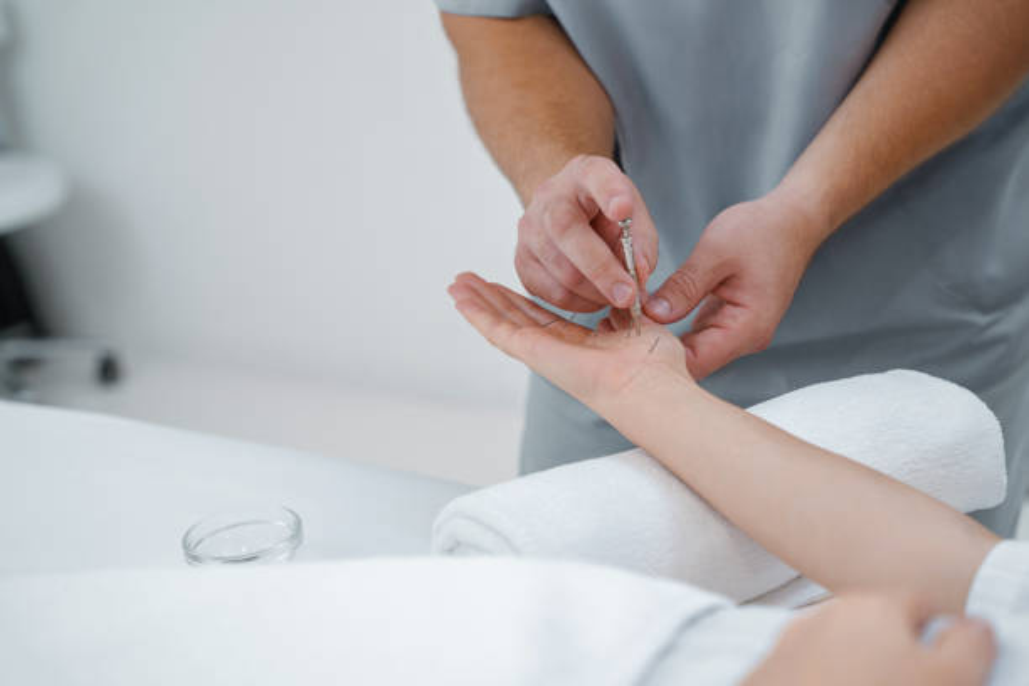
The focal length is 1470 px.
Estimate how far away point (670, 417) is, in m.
0.967
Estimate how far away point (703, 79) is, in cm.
118.5
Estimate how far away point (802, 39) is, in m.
1.139
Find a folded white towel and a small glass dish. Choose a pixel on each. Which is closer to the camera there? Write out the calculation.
Folded white towel: at (695, 532), depth ≈ 91.6 cm
Small glass dish: at (244, 537), depth ≈ 101.9 cm
Depths: 91.6 < 101.9
Closer to the camera: folded white towel
